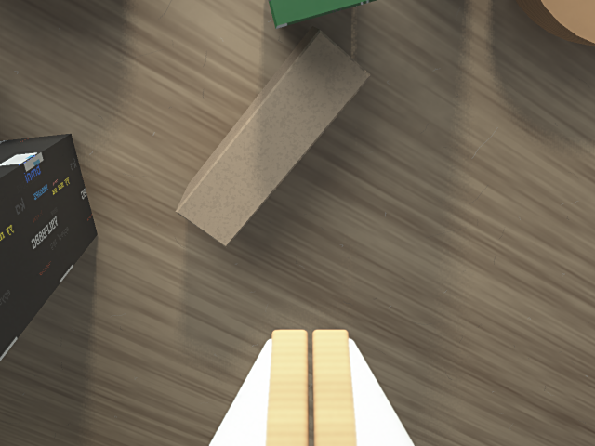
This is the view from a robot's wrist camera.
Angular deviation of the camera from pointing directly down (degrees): 22°
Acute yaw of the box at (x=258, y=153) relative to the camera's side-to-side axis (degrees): 50°
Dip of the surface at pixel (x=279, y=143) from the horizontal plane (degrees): 0°
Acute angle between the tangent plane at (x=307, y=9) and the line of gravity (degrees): 90°
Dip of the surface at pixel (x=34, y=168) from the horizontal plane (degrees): 90°
